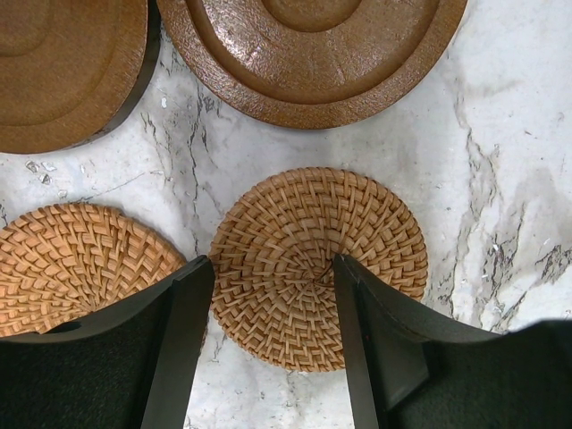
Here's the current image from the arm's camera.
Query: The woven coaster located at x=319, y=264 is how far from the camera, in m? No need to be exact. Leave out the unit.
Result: 0.15
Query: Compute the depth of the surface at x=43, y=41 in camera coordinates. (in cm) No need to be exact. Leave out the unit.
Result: 13
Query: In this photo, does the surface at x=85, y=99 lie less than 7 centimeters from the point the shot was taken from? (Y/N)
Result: N
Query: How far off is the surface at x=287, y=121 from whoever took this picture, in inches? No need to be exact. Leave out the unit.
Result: 5
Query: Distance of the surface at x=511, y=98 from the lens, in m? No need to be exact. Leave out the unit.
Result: 0.14
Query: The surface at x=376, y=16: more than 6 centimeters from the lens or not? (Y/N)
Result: Y
